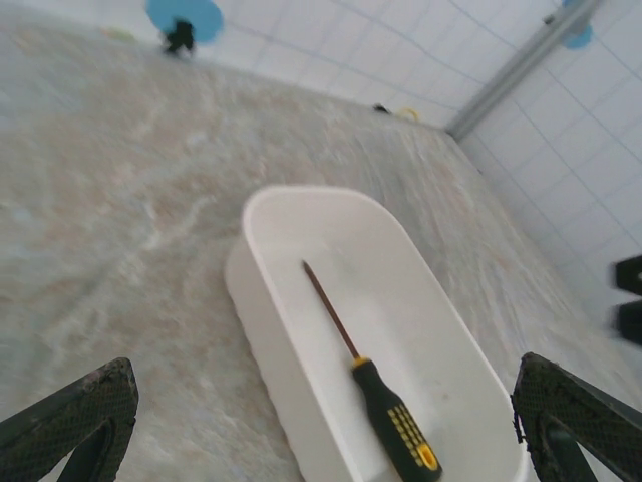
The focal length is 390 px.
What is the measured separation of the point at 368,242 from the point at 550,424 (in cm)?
28.8

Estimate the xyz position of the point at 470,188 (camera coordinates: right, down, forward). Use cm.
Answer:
(27.2, -9.8, 70.6)

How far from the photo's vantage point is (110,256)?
0.259 m

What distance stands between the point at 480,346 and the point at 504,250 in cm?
24.6

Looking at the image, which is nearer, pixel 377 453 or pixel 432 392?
pixel 377 453

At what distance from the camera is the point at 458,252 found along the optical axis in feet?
1.739

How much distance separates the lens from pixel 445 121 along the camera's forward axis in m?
0.858

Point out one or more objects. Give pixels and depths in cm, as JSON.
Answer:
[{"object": "bin", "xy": [263, 301], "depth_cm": 23.8}, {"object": "screwdriver", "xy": [385, 401], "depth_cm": 27.6}]

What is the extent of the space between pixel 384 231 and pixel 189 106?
0.235 metres

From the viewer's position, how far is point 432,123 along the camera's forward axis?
0.845 metres

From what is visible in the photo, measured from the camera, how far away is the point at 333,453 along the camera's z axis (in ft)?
0.654

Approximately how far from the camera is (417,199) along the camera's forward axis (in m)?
0.559

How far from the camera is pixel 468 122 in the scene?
854mm

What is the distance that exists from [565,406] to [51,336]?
0.238 metres

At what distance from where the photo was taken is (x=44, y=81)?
1.031 ft

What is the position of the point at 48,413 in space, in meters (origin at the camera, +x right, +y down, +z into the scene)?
(-0.047, 0.029, 0.067)

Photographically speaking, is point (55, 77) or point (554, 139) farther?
point (554, 139)

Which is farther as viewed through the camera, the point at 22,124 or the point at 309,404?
the point at 22,124
